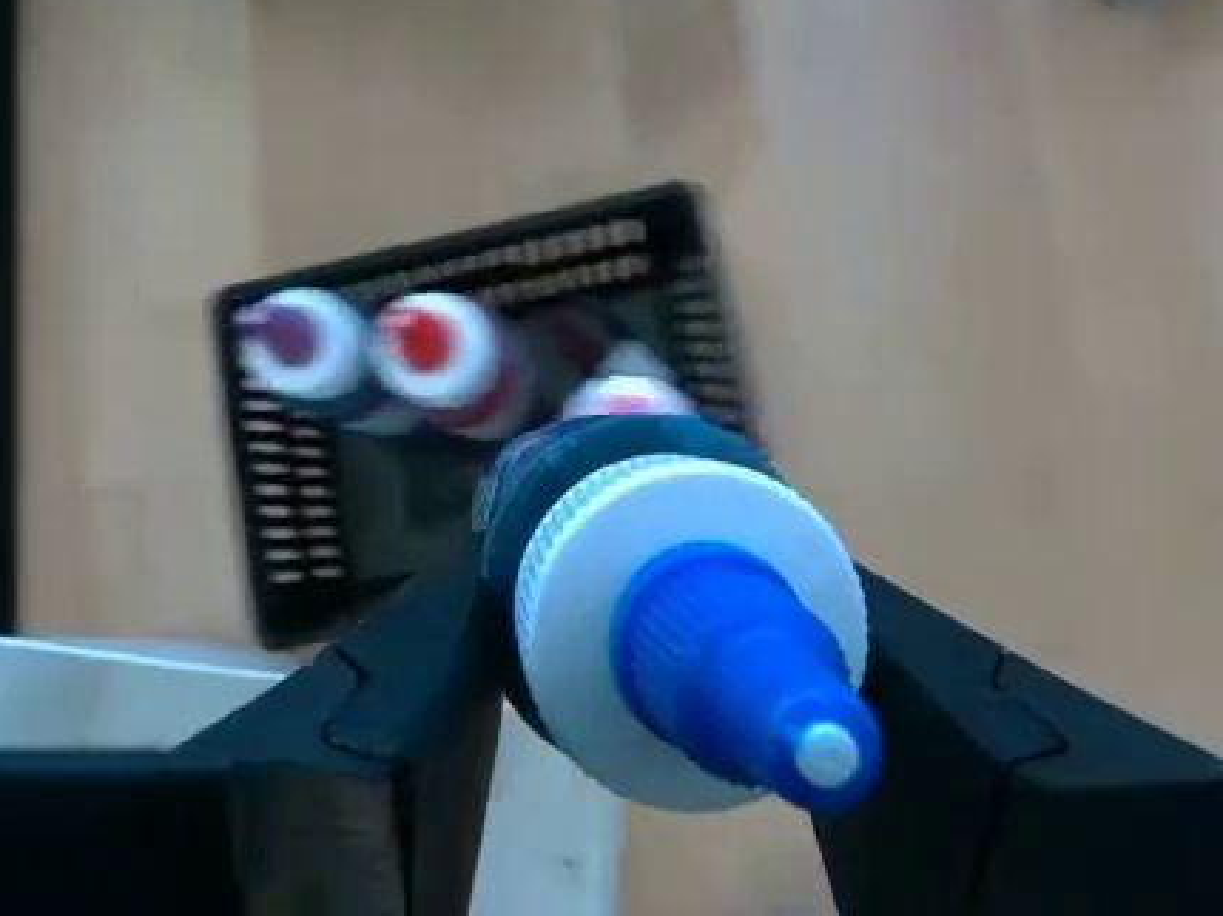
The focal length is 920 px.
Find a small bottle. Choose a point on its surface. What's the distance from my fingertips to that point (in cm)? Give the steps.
Where the fingertips would meet: at (634, 574), depth: about 11.0 cm
Small bottle: at (302, 331), depth: about 23.0 cm
Forward = object depth - fingertip depth = 23.0 - 11.0 = 12.0 cm
Right of the fingertips: about -7.1 cm
Down from the fingertips: about -3.9 cm
Straight-line distance = sqrt(forward^2 + right^2 + down^2) = sqrt(12.0^2 + (-7.1)^2 + (-3.9)^2) = 14.5 cm
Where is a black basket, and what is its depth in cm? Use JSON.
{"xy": [612, 248], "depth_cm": 29.3}
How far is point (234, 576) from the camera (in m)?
0.327
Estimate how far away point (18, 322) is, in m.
0.353
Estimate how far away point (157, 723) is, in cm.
32.2
